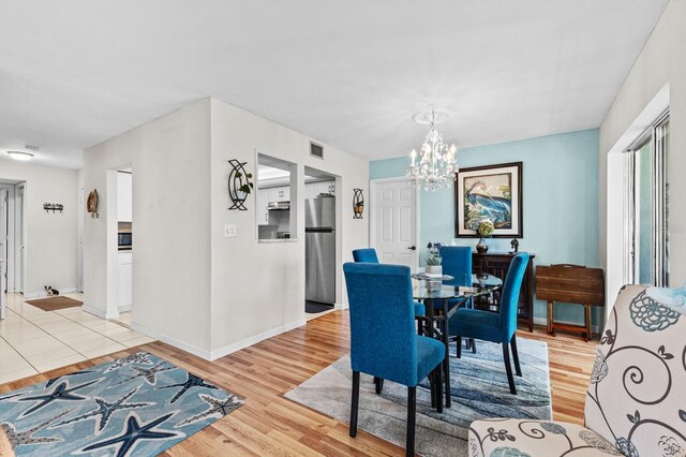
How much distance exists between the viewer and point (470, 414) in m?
2.08

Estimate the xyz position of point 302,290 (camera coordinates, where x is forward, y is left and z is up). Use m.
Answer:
(4.07, 0.51, -0.79)

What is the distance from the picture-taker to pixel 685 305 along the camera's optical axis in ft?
3.35

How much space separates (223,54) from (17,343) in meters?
3.72

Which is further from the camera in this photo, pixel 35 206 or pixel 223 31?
pixel 35 206

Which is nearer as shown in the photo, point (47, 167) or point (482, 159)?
point (482, 159)

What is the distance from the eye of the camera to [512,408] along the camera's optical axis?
7.07 feet

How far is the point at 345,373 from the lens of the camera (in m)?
2.65

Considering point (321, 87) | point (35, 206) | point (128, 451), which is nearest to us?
point (128, 451)

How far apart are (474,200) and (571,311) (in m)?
1.80

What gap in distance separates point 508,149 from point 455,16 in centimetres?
292

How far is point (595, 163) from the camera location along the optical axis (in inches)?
149

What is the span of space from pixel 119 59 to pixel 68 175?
527 centimetres

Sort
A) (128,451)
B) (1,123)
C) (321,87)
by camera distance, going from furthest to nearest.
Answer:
(1,123) → (321,87) → (128,451)

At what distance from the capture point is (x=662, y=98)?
1.95m

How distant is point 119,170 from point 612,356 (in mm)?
5331

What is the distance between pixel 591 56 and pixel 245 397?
3446 mm

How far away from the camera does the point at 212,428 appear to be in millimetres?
1941

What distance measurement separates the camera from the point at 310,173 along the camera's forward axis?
4566 mm

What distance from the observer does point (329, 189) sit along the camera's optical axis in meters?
5.52

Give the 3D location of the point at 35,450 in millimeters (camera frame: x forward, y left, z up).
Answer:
(1744, 1679, -1210)

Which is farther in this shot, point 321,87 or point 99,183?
point 99,183

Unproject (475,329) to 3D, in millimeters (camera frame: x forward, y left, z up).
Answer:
(2447, -1015, -777)
